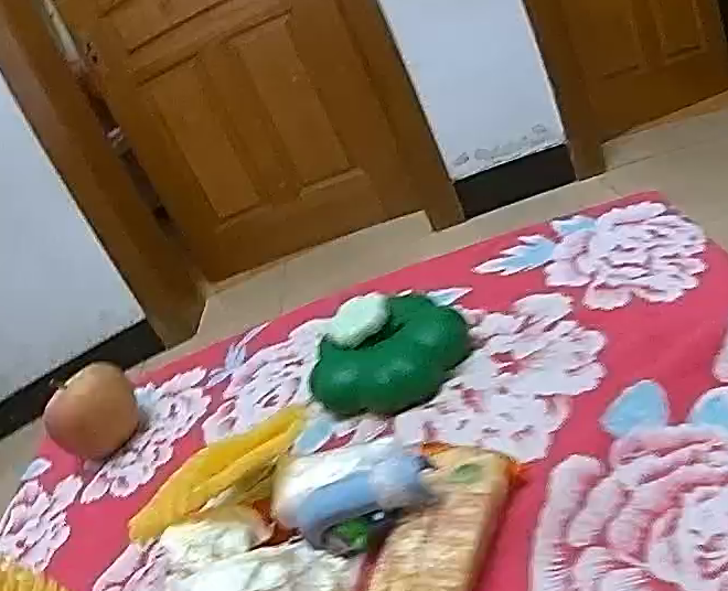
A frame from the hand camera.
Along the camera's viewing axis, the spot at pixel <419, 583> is 23.5 cm out.
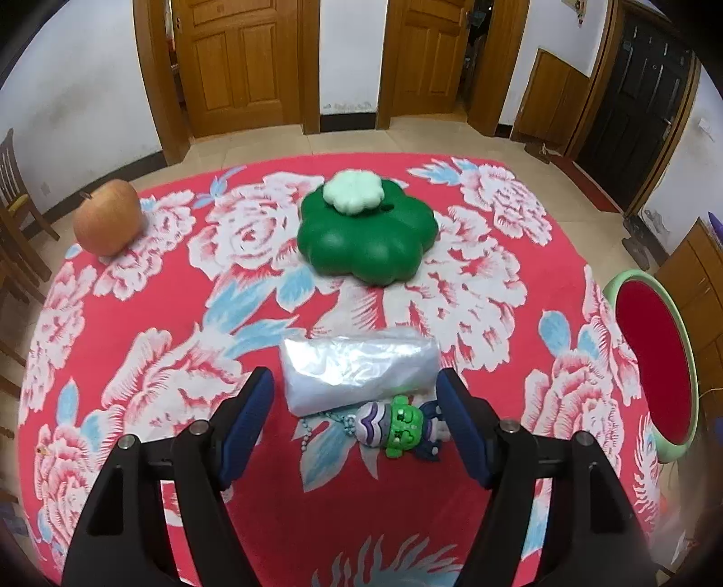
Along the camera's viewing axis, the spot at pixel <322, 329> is 15.4 cm out.
